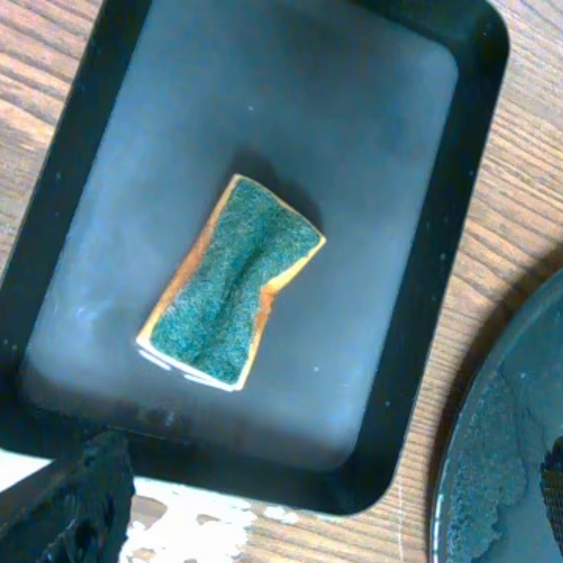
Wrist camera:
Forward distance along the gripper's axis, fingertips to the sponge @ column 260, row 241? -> roughly 150 mm
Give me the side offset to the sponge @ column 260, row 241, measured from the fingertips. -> left 37 mm
